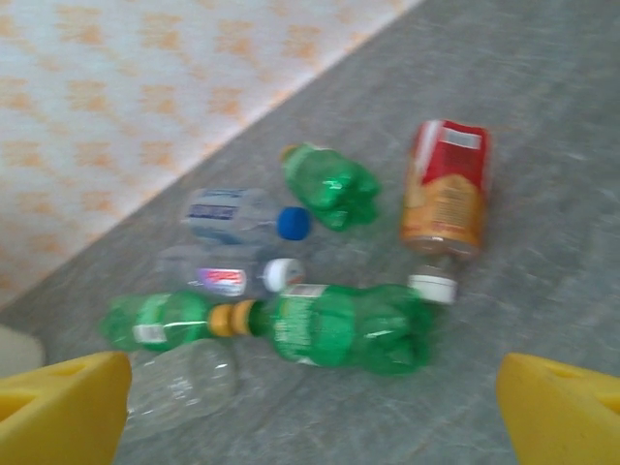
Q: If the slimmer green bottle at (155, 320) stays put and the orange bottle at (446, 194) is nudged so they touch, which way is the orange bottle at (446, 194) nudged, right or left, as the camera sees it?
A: left
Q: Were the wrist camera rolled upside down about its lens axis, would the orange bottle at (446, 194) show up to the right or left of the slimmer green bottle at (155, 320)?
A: left
